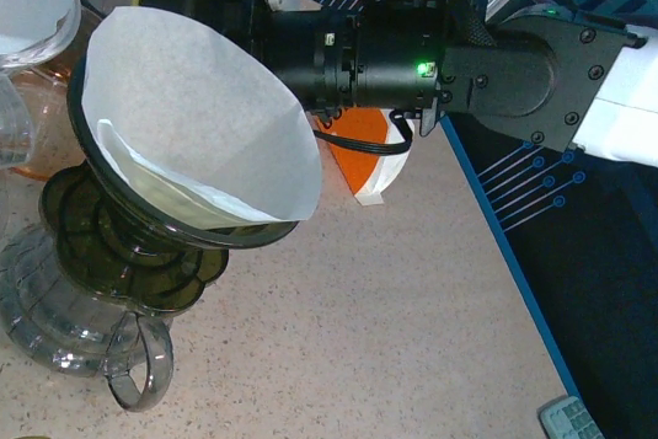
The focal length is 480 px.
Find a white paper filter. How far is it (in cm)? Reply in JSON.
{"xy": [204, 132], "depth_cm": 23.0}
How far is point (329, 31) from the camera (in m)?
0.28
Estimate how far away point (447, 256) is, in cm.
63.9
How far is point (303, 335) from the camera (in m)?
0.42
